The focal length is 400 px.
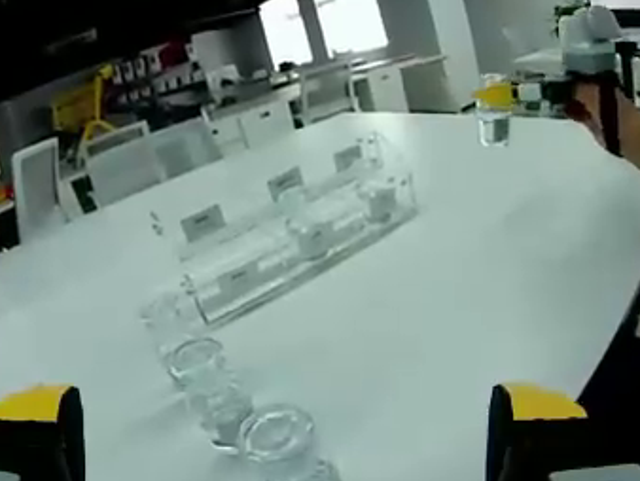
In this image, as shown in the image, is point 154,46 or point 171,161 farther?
point 154,46

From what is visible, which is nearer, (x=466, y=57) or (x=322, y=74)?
(x=322, y=74)

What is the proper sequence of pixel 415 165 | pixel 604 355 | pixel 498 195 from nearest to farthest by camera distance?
pixel 604 355, pixel 498 195, pixel 415 165

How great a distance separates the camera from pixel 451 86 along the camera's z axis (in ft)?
13.602

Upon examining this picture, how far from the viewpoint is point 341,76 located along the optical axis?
9.457ft

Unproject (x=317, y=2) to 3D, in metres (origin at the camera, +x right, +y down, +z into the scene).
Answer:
(0.019, -3.369, 5.012)

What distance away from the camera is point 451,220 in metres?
0.529

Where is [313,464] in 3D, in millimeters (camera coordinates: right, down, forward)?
(-1, 116, 183)

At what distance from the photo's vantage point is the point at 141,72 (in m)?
4.814

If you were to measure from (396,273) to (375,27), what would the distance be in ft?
16.797

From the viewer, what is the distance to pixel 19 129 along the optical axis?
13.962 ft

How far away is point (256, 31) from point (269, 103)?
326.3 cm

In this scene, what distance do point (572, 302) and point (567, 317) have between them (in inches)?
0.88

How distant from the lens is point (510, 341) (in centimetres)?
30.6

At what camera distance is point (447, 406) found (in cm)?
27.0

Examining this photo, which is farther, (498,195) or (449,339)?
(498,195)

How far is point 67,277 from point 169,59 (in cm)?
525.0

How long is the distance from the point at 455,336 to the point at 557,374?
10.1 cm

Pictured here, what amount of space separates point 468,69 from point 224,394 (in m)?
4.868

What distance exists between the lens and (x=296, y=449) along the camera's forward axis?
171 millimetres

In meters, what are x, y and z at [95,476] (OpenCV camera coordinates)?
(-0.178, 0.204, 0.253)

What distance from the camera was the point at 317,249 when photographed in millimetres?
499

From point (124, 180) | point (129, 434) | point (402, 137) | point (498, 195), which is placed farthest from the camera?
point (124, 180)
